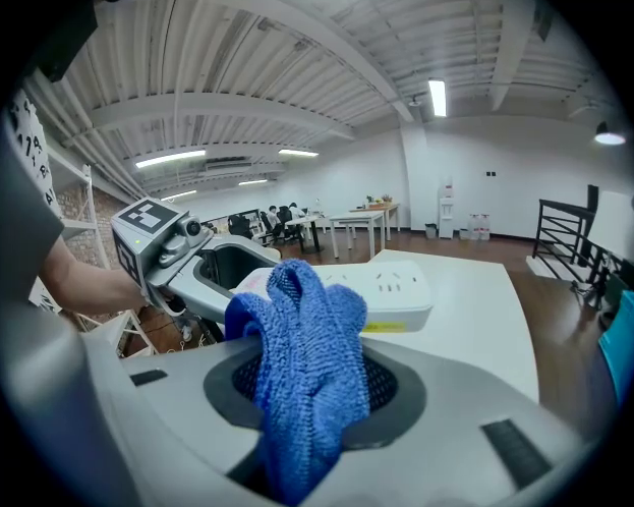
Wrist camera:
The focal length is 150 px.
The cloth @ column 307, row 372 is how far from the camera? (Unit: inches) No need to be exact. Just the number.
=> 2
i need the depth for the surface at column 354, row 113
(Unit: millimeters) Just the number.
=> 2791
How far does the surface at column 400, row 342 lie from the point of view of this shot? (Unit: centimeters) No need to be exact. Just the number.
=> 29
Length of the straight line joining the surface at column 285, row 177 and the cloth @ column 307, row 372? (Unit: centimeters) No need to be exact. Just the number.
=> 646
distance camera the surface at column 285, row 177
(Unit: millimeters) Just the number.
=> 5618
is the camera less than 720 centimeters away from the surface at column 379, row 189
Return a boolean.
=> True
